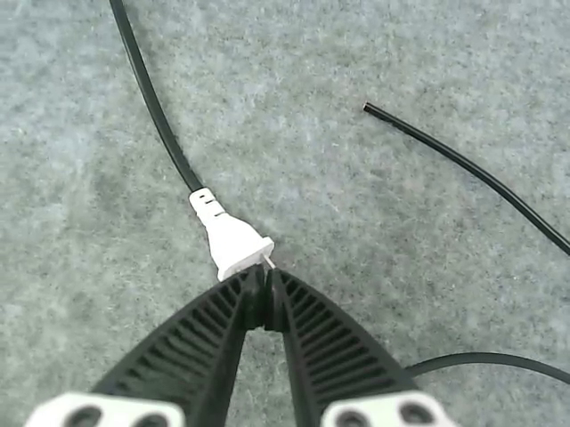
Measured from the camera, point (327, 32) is 20.4 centimeters away.
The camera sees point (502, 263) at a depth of 18.5 centimeters.
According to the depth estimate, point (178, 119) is 18.1 centimeters from the camera.
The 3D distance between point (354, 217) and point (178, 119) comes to 9.0 centimeters.
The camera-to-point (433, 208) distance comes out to 18.7 centimeters.
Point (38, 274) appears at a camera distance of 15.8 centimeters.
